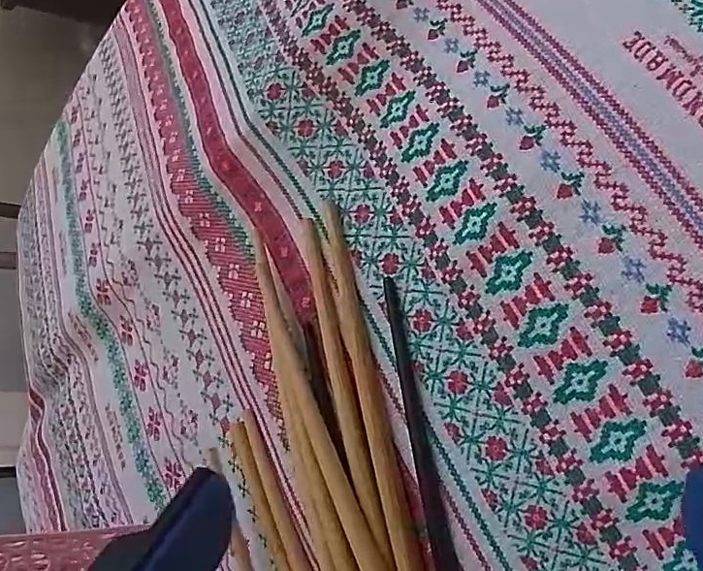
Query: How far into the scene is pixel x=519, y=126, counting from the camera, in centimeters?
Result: 16.1cm
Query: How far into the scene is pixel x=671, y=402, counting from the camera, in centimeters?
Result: 12.3cm
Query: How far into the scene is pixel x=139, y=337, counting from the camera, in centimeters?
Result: 30.3cm
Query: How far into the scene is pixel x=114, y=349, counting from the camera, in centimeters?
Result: 32.6cm
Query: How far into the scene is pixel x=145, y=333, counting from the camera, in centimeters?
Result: 29.6cm
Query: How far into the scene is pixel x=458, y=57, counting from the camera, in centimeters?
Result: 17.9cm
